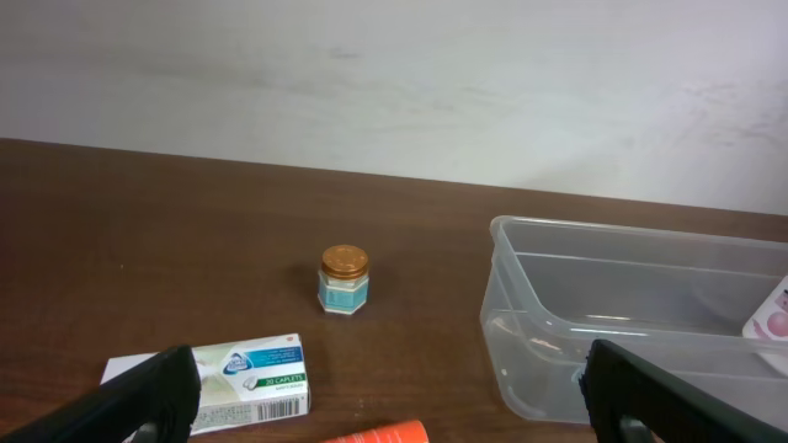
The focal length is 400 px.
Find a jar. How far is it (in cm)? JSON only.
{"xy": [346, 260], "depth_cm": 33.8}
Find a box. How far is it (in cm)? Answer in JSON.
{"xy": [253, 369], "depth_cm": 26.1}
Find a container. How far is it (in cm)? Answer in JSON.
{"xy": [660, 291], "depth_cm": 37.0}
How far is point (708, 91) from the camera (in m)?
0.596
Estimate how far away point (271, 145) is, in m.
0.609
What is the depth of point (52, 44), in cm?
52.8
